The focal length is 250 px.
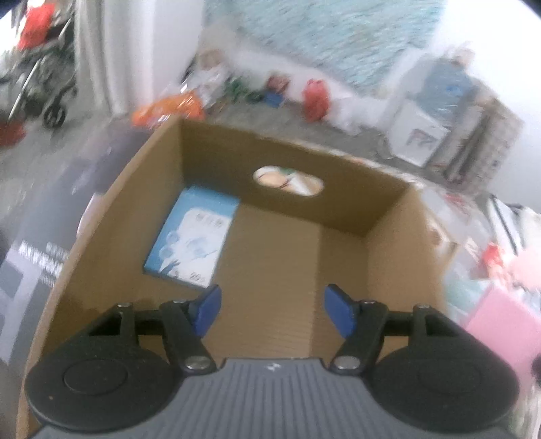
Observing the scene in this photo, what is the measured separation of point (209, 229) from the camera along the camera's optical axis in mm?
277

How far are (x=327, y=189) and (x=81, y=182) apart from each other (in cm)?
42.0

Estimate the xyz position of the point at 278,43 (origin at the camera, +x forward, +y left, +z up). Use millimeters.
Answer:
(1266, -42, 1187)

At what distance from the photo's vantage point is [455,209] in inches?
19.02

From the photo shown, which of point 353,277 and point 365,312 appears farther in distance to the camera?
point 353,277

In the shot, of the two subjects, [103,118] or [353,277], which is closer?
[353,277]

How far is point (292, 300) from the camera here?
277 millimetres

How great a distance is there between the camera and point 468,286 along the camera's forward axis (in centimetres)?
24.2

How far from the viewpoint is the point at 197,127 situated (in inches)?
9.95

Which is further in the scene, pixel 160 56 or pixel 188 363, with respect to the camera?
pixel 160 56

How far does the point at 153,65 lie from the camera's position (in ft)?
3.212

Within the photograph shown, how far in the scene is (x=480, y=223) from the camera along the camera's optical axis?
1.583 ft

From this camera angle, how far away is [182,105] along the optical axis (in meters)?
1.196

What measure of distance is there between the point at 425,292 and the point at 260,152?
0.737ft

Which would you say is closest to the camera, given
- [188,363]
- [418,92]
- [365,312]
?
[188,363]

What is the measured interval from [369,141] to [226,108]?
3.115 ft

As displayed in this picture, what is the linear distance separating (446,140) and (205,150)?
172.9 cm

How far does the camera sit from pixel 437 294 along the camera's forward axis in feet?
0.599

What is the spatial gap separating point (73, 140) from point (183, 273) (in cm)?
133.5

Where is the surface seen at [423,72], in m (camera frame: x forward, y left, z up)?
(1.147, -0.970, 1.015)

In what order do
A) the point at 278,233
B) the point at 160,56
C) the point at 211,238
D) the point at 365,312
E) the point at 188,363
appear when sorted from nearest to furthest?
the point at 188,363 → the point at 365,312 → the point at 211,238 → the point at 278,233 → the point at 160,56

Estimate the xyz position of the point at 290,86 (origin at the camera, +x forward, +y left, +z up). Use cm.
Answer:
(150.7, -12.8, 98.4)

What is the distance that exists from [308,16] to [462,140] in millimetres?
1295
